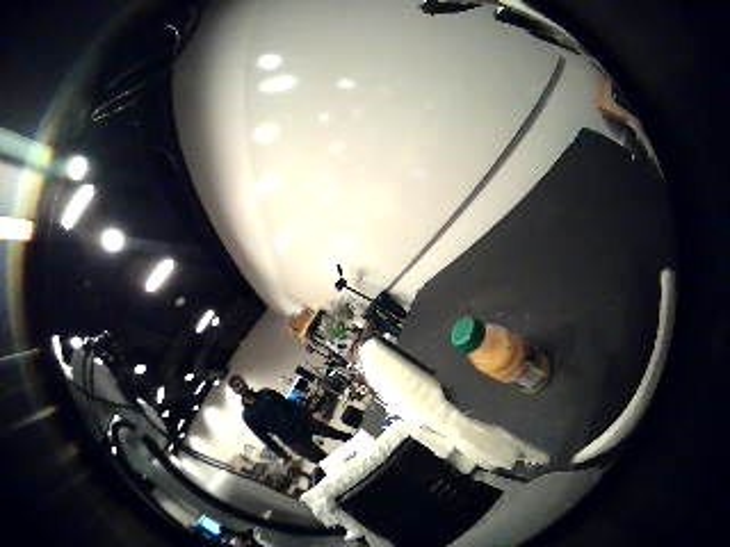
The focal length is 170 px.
From the camera's viewpoint, the farther of the spot at pixel [338, 151] and the spot at pixel [388, 245] is the spot at pixel [388, 245].
